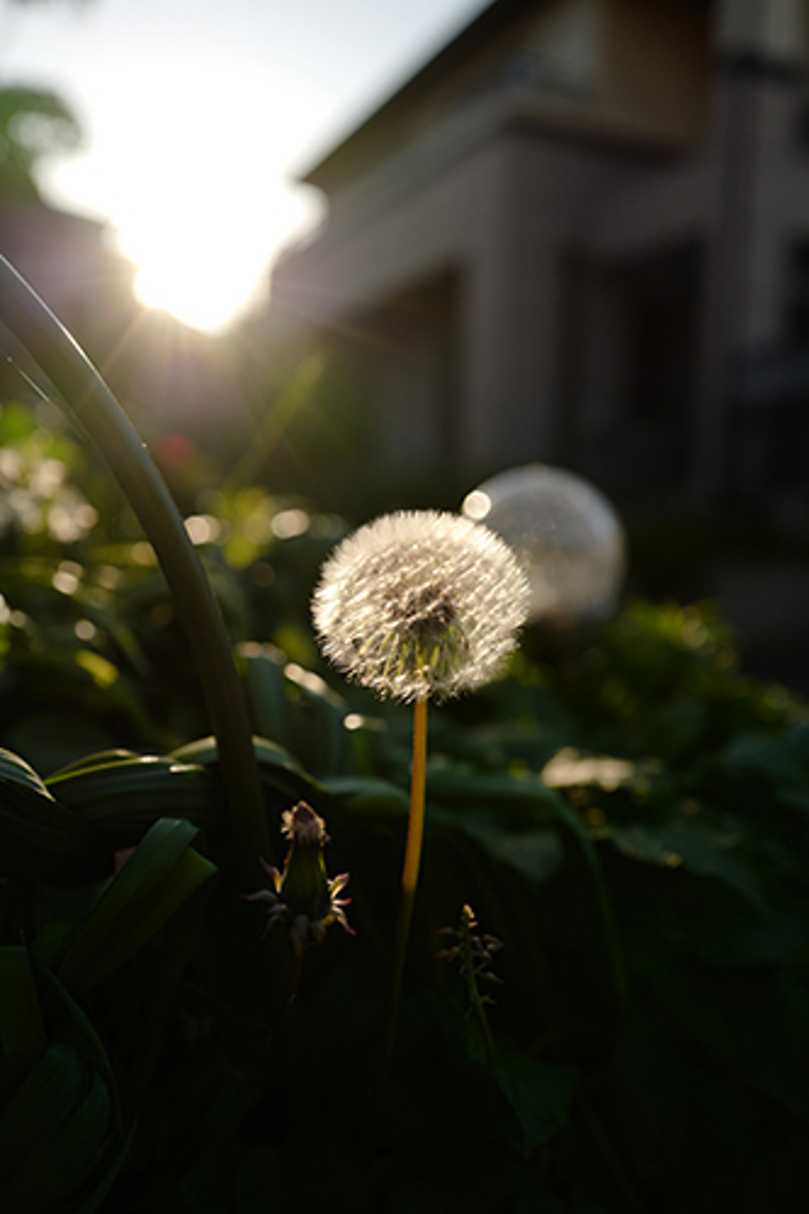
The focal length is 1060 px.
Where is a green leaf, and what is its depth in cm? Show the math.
Pixel: (137, 904)
Opposite edges: (69, 986), (195, 829)
Size in the image = sqrt((195 - 69)^2 + (986 - 829)^2) = 201 px
Actual size ≈ 4.0 cm
Depth = focal length * actual size / size in the image = 1060 * 4.0 / 201 = 21.1 cm
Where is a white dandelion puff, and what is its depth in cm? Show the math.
Pixel: (421, 605)
Opposite edges: (314, 617), (525, 593)
Size in the image = sqrt((525 - 314)^2 + (617 - 593)^2) = 212 px
Actual size ≈ 4.6 cm
Depth = focal length * actual size / size in the image = 1060 * 4.6 / 212 = 23.0 cm
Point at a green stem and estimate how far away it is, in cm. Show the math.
Pixel: (406, 875)
Opposite edges: (382, 1088), (426, 700)
Size in the image = sqrt((426 - 382)^2 + (1088 - 700)^2) = 390 px
Actual size ≈ 8.3 cm
Depth = focal length * actual size / size in the image = 1060 * 8.3 / 390 = 22.6 cm
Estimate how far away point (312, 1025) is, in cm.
26.6
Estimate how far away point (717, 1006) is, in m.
0.295
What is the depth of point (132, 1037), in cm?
22.8
